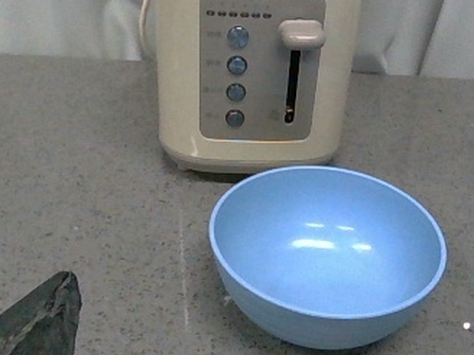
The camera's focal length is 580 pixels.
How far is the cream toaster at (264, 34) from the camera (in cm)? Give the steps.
True span ≈ 14.6 cm
Endpoints: (156, 34), (356, 34)
Span in the image = 356 − 156 = 200 px
Depth = focal length × true span / span in the image = 580 × 14.6 / 200 = 42.3 cm
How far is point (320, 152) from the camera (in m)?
0.472
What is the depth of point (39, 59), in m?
0.689
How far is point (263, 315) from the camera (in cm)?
30.4
